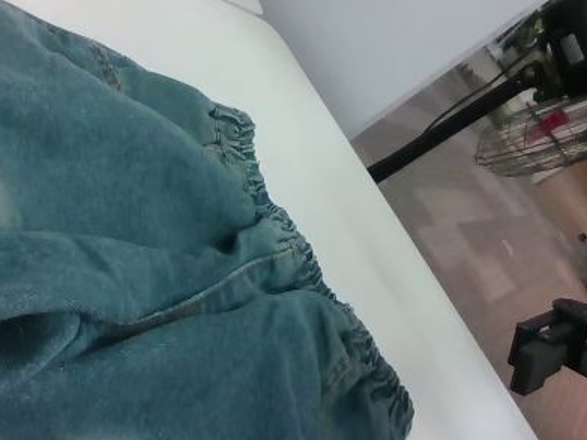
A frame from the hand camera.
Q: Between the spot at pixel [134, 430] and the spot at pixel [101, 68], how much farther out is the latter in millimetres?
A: by 136 mm
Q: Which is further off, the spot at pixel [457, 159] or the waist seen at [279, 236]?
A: It would be the spot at pixel [457, 159].
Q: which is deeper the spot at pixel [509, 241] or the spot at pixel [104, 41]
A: It's the spot at pixel [509, 241].
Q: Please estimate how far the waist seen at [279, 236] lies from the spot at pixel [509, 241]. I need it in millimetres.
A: I get 3961 mm.
